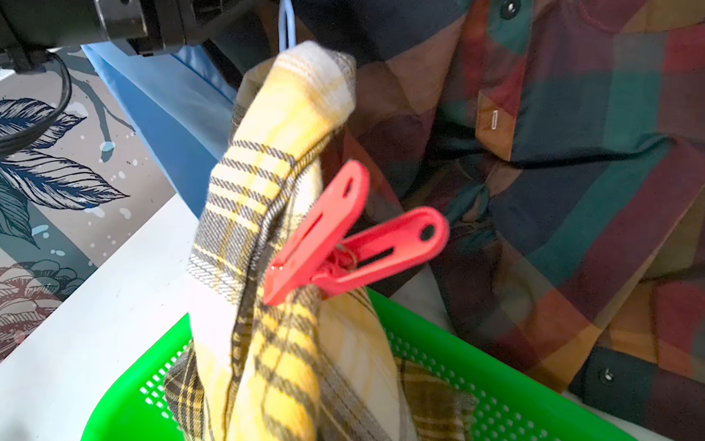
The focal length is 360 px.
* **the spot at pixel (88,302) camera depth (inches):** 21.5
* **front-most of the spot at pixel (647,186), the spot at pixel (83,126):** spot at pixel (647,186)
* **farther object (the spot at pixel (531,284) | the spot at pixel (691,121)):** spot at pixel (531,284)
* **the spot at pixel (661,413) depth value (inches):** 11.7
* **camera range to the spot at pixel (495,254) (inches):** 14.7
